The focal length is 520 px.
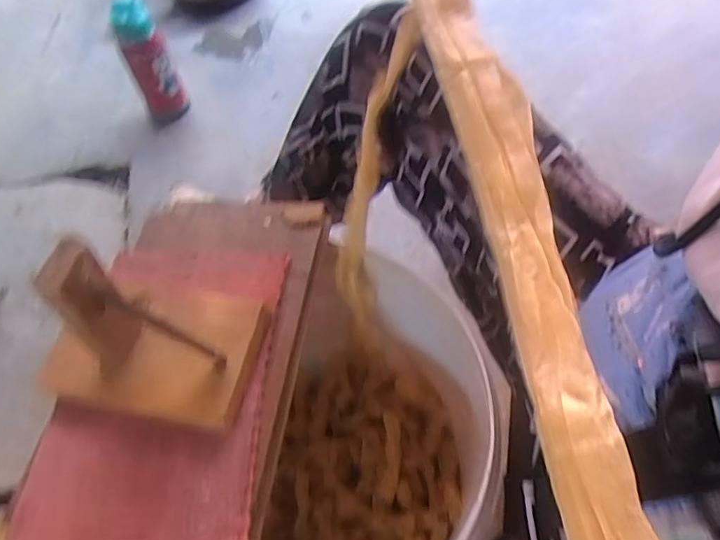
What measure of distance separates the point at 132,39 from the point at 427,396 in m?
0.78

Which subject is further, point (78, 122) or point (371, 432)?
point (78, 122)

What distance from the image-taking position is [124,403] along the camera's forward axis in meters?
0.35

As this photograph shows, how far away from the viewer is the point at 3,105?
1.10 meters

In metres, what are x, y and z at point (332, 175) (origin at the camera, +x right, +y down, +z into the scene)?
(-0.029, -0.100, 0.553)

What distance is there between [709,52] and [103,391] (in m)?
1.29

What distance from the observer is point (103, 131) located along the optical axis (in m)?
1.03

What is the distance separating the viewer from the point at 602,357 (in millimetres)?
287

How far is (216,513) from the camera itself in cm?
31.4

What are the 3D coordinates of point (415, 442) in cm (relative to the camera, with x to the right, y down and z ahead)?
(5.5, 17.1, 51.9)

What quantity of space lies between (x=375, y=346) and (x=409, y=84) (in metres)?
0.28

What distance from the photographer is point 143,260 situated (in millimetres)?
429

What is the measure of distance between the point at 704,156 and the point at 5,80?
4.517ft

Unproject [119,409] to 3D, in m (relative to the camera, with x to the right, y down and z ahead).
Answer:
(-0.161, 0.093, 0.350)

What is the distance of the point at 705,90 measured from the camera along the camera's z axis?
1107 mm

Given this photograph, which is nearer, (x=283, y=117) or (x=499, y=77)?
(x=499, y=77)

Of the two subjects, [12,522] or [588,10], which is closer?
[12,522]

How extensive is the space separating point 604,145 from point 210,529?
868 millimetres

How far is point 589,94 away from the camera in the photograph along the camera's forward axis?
105.3cm

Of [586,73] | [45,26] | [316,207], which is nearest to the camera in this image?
[316,207]

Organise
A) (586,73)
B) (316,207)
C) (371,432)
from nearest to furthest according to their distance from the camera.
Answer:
(316,207) < (371,432) < (586,73)

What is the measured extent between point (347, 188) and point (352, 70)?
0.422ft

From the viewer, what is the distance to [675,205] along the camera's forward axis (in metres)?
0.86
